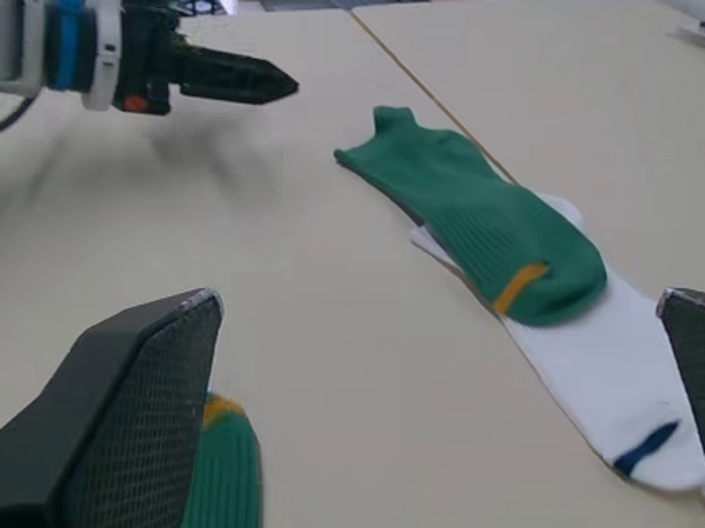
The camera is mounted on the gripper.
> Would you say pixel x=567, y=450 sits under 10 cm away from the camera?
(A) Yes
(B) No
B
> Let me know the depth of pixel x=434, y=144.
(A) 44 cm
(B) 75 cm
A
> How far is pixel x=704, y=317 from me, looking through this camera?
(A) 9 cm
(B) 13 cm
A
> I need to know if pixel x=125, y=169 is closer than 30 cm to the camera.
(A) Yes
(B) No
B
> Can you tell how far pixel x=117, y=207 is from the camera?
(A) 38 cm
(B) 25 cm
A
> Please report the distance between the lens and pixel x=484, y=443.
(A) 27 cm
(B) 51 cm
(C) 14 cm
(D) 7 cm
A
